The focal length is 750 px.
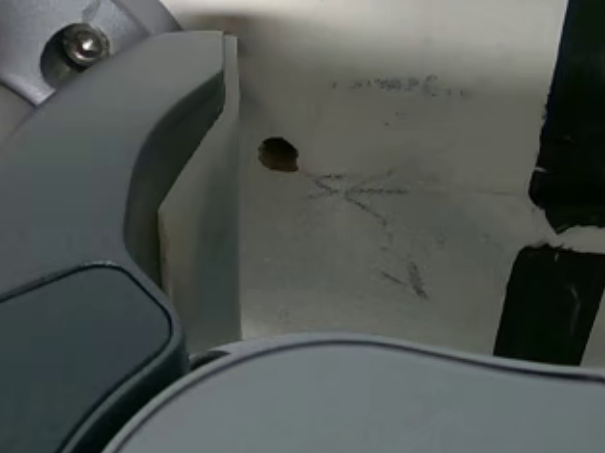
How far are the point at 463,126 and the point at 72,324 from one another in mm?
98

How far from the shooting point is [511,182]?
155 mm

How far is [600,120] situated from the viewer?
0.143 metres

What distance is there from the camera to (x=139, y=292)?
7.3 cm

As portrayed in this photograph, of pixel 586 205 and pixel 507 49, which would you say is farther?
pixel 586 205

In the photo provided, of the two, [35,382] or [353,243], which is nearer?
[35,382]

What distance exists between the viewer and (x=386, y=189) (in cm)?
16.2

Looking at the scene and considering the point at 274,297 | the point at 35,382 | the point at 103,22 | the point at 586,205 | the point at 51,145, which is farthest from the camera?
the point at 274,297

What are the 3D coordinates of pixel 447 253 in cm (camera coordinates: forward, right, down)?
(17.1, 3.1, 0.5)

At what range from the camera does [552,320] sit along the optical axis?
17.8cm

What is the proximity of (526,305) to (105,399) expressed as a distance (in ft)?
0.426

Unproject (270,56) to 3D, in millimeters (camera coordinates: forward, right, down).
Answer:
(144, -6, -33)

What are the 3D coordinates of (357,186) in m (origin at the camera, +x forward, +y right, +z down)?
(0.163, 0.011, -0.009)

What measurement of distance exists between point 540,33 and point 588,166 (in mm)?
30

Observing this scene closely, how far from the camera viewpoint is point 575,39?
0.133 meters

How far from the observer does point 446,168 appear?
156 mm

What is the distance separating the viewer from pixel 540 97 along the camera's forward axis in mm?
141

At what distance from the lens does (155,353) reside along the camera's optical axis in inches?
2.67

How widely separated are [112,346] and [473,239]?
112mm

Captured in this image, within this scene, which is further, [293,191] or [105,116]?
[293,191]

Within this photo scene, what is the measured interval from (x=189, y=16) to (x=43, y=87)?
0.031 meters

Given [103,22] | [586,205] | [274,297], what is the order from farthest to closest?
[274,297], [586,205], [103,22]

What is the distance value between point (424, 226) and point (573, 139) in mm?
36
